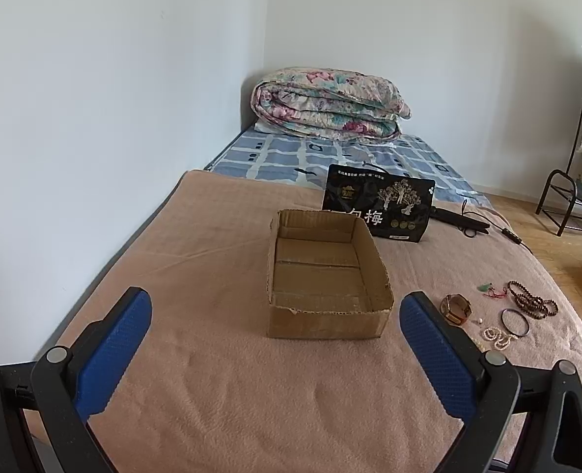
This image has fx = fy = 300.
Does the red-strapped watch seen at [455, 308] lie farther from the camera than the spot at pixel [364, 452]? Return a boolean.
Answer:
True
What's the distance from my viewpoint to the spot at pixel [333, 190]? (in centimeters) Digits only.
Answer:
61.8
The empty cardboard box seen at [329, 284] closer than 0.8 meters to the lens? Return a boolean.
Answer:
True
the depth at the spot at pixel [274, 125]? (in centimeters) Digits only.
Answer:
132.4
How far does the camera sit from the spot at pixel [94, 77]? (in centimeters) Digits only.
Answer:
33.6
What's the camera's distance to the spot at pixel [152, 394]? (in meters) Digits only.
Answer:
0.299
